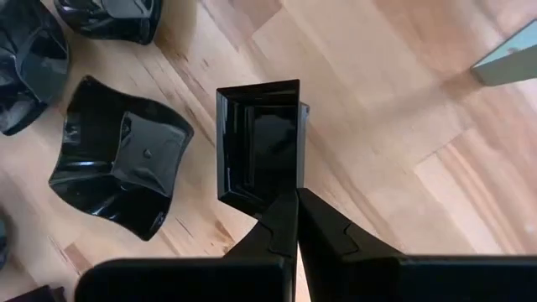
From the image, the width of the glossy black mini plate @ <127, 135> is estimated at 0.085 meters.
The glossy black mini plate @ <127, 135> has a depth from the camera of 0.200 meters.
